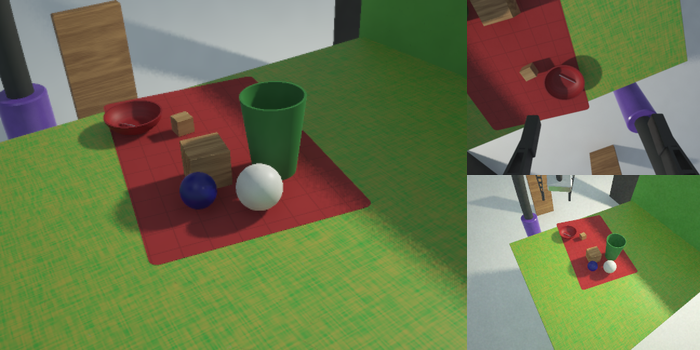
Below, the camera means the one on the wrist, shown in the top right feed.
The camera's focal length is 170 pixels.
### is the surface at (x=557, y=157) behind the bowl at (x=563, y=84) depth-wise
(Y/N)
Y

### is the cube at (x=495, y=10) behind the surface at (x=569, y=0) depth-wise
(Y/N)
N

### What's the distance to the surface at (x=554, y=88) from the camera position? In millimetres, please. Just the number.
407

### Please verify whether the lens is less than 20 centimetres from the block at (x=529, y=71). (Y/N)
N

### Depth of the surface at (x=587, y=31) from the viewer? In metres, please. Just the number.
0.353

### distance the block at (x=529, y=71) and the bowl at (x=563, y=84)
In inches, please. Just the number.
3.4

